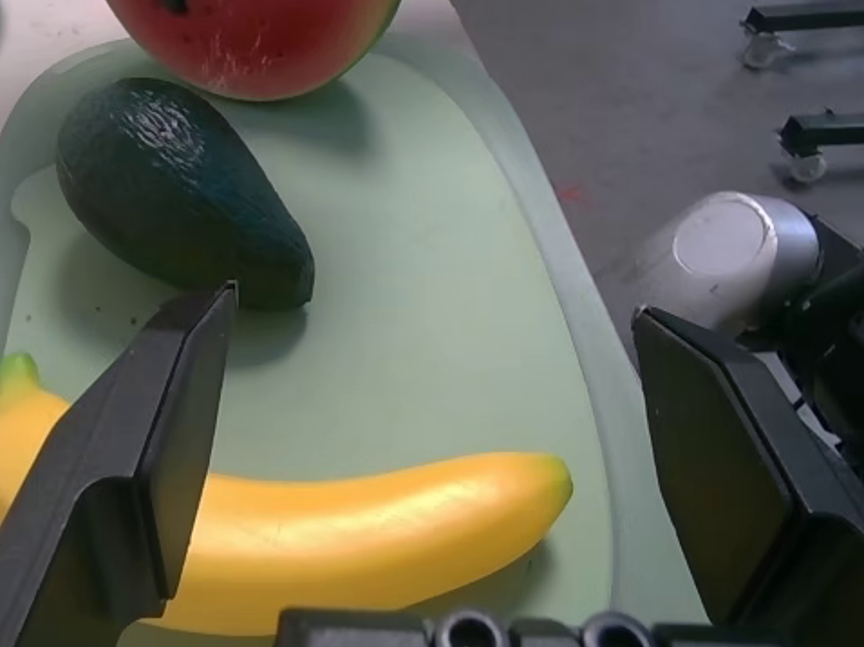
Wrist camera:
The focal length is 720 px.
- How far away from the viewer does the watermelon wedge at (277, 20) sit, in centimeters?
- 28.0 centimeters
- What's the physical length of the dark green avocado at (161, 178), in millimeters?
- 90 millimeters
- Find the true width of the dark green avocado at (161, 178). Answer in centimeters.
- 5.2 centimeters
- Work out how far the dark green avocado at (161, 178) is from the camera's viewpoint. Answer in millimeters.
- 213 millimeters
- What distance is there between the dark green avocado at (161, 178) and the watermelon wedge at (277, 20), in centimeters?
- 10.2 centimeters
